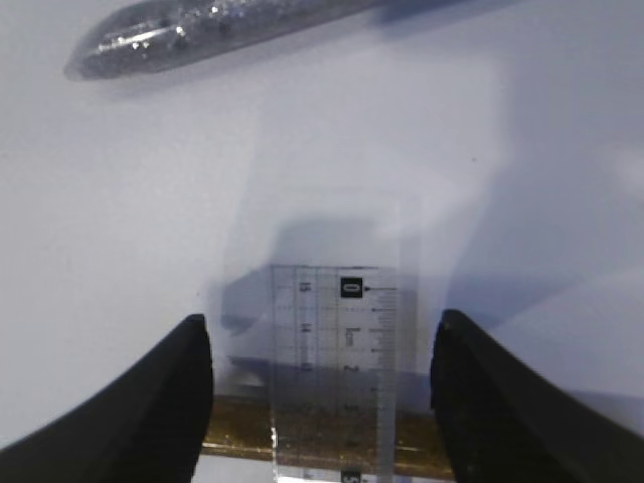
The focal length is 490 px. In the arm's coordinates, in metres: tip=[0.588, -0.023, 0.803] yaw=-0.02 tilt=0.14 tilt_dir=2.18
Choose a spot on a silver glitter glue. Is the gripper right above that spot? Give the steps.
Silver glitter glue: pixel (212, 30)
Going straight down, the gripper lands at: (318, 325)
Offset right in the image ≈ -0.022 m
Offset up in the image ≈ 0.068 m
Image right, in the arm's axes = (cos(yaw), sin(yaw)) = (cos(-0.02), sin(-0.02)) = (1.000, -0.020)
Image up, in the arm's axes = (-sin(yaw), cos(yaw)) = (0.020, 1.000)
Move = offset right * image right + offset up * image up = -0.022 * (1.000, -0.020) + 0.068 * (0.020, 1.000) = (-0.021, 0.068) m
Goal = tip + move = (0.588, -0.023) + (-0.021, 0.068) = (0.567, 0.045) m
Distance to move = sqrt((-0.021)^2 + 0.068^2) = 0.071 m
Lined up (within 0.02 m)? 0.071 >= 0.02, so no
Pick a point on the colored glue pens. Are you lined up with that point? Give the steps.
Colored glue pens: pixel (303, 428)
Going straight down, the gripper lands at: (318, 325)
Offset right in the image ≈ -0.003 m
Offset up in the image ≈ -0.026 m
Image right, in the arm's axes = (cos(yaw), sin(yaw)) = (cos(-0.02), sin(-0.02)) = (1.000, -0.020)
Image up, in the arm's axes = (-sin(yaw), cos(yaw)) = (0.020, 1.000)
Move = offset right * image right + offset up * image up = -0.003 * (1.000, -0.020) + (-0.026) * (0.020, 1.000) = (-0.004, -0.026) m
Goal = tip + move = (0.588, -0.023) + (-0.004, -0.026) = (0.584, -0.049) m
Distance to move = sqrt((-0.004)^2 + (-0.026)^2) = 0.026 m
Lined up (within 0.02 m)? 0.026 >= 0.02, so no
